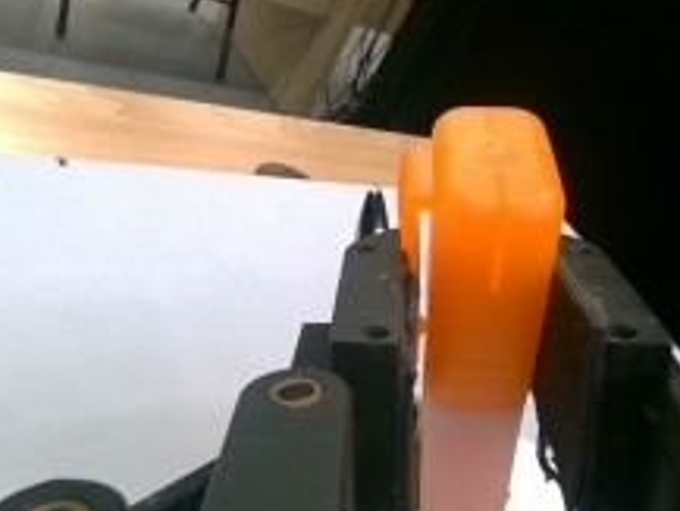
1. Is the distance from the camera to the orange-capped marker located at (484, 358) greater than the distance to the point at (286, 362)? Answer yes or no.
no
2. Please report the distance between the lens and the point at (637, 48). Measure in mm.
1145
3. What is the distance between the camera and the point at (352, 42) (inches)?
74.6
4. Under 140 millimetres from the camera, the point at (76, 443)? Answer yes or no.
no
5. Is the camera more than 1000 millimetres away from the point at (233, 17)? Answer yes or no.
yes
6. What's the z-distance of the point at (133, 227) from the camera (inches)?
12.6
